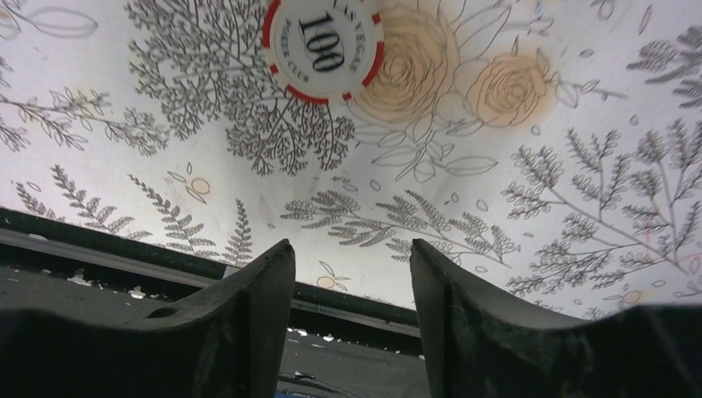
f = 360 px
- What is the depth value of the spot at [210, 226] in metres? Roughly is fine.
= 0.16
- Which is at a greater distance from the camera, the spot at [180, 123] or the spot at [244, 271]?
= spot at [180, 123]
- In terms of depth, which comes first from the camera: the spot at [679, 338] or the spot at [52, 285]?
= spot at [679, 338]
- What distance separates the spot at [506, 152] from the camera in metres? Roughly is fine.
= 0.14
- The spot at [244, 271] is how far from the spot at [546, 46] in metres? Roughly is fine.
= 0.12
